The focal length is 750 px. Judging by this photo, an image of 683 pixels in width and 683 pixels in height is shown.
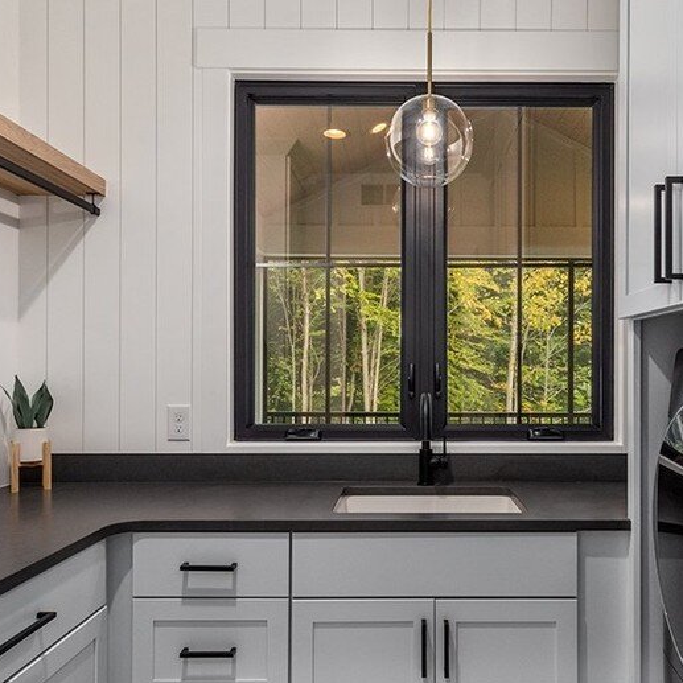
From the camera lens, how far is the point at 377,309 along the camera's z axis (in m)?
2.47

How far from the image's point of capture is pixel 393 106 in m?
2.51

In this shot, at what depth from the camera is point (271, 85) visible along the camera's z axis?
2494 mm

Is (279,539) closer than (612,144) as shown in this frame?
Yes

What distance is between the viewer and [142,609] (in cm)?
180

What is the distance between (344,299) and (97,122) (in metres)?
0.96

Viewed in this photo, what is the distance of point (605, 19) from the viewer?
95.2 inches

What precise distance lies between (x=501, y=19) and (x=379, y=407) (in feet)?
4.26

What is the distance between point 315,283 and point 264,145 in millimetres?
483

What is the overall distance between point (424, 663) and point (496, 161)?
158 cm

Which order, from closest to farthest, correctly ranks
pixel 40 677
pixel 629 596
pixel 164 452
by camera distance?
1. pixel 40 677
2. pixel 629 596
3. pixel 164 452

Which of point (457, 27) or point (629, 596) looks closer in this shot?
point (629, 596)

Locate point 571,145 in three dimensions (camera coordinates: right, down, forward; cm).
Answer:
(76, -64, 249)

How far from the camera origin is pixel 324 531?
5.87 ft

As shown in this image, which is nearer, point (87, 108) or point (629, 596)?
point (629, 596)

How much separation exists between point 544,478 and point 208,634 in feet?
3.78

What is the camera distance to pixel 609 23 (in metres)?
2.41

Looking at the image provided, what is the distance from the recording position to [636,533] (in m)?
1.71

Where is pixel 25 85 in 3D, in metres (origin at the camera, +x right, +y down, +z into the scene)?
(-1.01, -0.81, 2.47)

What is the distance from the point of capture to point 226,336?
2401 millimetres

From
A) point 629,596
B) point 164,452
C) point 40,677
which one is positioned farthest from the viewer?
point 164,452

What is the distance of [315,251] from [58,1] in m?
1.12

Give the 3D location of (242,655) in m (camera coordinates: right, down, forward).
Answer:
(-0.24, 0.77, 1.79)
